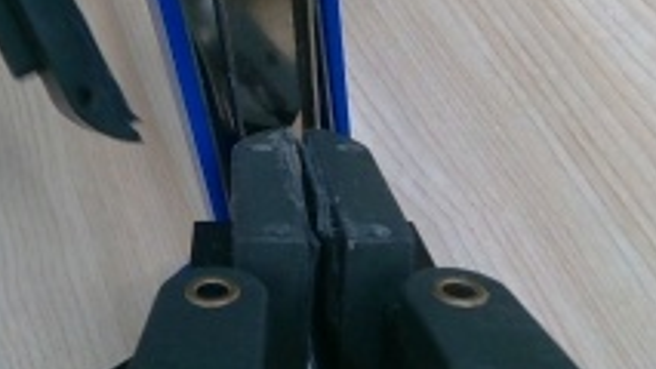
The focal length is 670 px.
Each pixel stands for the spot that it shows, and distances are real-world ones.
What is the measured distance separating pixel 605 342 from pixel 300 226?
11.9cm

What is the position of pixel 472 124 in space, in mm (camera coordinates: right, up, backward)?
(40, 17, -193)

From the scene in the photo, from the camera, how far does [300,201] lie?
85 millimetres

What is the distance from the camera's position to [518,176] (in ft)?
0.614

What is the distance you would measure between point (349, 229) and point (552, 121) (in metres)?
0.134

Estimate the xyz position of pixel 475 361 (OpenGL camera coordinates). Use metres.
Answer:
(0.013, -0.016, -0.063)

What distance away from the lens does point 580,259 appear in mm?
179

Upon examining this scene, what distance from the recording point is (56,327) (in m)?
0.153

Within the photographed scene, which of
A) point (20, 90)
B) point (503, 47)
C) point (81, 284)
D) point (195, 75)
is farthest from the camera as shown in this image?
point (503, 47)

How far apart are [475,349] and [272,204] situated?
0.030 m

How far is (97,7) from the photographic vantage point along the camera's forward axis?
19.5 centimetres

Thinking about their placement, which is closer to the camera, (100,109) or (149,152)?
(100,109)

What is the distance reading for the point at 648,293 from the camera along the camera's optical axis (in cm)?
17.8

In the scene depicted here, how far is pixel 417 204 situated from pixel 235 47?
0.096 m

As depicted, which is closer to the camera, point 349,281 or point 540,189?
point 349,281

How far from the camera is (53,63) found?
0.105 m

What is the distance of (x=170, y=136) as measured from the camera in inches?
7.05

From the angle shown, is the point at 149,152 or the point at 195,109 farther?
the point at 149,152

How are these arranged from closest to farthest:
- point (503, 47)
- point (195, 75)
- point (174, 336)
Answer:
point (174, 336)
point (195, 75)
point (503, 47)

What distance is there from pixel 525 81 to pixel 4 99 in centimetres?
14.9

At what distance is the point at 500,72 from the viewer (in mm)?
202

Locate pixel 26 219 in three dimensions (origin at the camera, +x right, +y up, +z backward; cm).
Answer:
(-7.7, -0.9, -16.4)

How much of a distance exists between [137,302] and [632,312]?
12.1 cm
